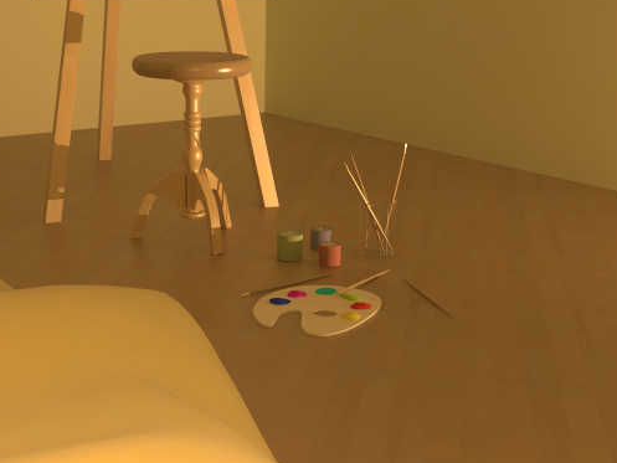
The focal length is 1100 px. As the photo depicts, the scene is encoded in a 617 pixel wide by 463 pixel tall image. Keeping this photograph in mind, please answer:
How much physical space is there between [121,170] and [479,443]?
2585mm

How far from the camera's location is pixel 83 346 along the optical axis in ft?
3.89

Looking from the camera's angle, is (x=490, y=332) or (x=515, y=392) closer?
(x=515, y=392)

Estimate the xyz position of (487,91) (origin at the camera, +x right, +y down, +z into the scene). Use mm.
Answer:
(729, -575, 4551)

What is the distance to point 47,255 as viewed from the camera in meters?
3.11

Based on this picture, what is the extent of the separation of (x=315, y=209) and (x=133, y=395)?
263 centimetres

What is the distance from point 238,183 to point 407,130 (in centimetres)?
114

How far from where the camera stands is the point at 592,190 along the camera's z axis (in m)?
4.11

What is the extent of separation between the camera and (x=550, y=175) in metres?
4.35

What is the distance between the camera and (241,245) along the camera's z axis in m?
3.26

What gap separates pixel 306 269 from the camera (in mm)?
3033

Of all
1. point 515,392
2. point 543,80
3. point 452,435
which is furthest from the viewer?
point 543,80

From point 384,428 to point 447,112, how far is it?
2867 mm

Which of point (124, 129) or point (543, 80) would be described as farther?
point (124, 129)

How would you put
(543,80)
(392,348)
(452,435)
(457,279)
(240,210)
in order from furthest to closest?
1. (543,80)
2. (240,210)
3. (457,279)
4. (392,348)
5. (452,435)

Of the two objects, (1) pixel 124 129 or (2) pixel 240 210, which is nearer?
(2) pixel 240 210

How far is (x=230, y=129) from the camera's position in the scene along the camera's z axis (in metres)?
5.28

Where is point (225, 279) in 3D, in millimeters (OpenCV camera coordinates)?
(-222, 129, 2927)

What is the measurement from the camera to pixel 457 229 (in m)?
3.51

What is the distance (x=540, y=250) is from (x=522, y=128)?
1240 mm

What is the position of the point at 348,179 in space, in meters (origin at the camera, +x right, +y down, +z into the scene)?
(0.15, -0.20, 4.22)

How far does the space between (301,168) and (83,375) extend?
3.28 meters

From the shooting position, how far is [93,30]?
5.14m
